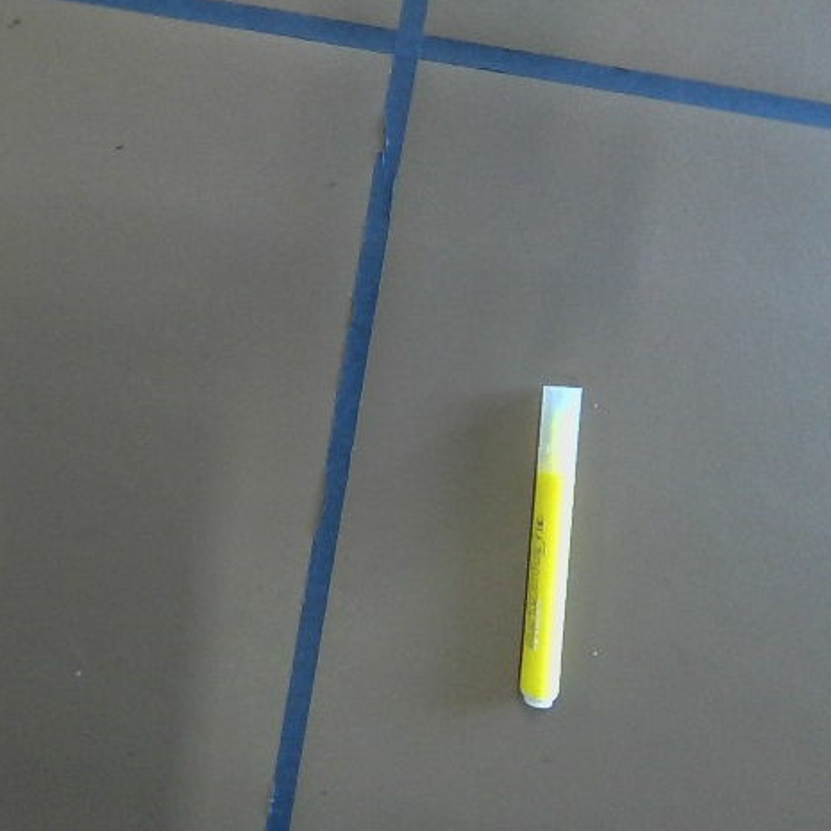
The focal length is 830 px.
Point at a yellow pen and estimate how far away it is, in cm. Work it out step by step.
Position in the image: (560, 411)
Edges: (537, 706), (562, 387)
Size in the image = sqrt((562 - 537)**2 + (706 - 387)**2) = 320 px
Real size ~ 13.3 cm
Depth = focal length * real size / size in the image = 830 * 13.3 / 320 = 34.5 cm
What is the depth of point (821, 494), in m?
0.349
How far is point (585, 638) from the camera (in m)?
0.350
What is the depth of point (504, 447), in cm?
34.5
